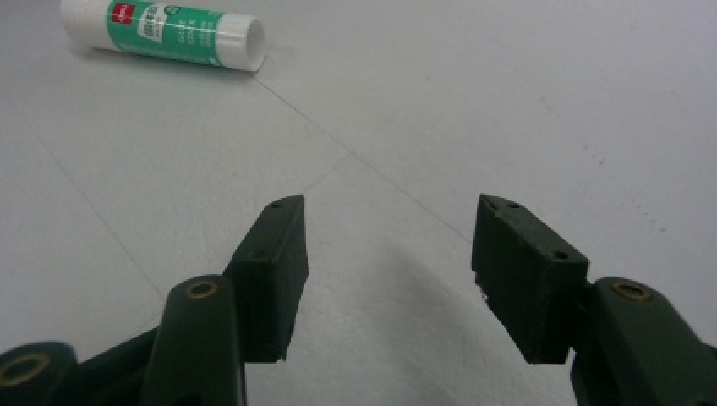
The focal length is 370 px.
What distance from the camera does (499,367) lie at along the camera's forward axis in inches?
4.68

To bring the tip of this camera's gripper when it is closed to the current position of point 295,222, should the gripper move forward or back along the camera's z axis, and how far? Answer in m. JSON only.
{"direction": "back", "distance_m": 0.024}

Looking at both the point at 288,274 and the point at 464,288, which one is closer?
the point at 288,274

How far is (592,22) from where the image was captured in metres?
0.208

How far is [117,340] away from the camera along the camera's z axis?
123mm

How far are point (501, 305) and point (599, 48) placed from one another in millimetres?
182

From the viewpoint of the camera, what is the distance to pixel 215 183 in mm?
154

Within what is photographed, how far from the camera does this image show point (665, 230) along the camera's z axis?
5.64 inches

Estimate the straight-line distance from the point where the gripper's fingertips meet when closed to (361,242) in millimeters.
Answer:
30

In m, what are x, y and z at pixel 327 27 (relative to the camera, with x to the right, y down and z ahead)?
(-0.017, -0.098, 0.205)

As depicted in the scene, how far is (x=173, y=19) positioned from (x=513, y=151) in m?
0.167

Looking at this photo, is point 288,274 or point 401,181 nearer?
point 288,274

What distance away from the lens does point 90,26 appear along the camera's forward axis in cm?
17.7

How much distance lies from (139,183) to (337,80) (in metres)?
0.102

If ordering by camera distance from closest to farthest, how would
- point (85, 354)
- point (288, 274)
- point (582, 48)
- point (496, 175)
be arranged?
point (288, 274) → point (85, 354) → point (496, 175) → point (582, 48)

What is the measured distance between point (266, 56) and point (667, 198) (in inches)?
7.70

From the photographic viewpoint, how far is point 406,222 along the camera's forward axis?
0.145 meters

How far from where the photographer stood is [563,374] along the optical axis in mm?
118

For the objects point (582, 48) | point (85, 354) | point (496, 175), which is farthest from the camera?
point (582, 48)

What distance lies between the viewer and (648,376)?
0.156 ft

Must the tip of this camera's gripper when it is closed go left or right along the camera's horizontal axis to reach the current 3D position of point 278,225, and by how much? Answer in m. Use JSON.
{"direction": "left", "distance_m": 0.027}

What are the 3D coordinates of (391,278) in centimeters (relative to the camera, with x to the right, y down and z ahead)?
(1.2, 2.8, 13.4)

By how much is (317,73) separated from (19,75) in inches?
5.97

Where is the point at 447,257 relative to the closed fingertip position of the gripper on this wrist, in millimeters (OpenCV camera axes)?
(25, 14, 25)

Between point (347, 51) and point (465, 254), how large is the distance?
0.124 metres

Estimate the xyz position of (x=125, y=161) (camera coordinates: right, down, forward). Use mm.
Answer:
(-101, -18, 159)

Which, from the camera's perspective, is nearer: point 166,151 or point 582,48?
point 166,151
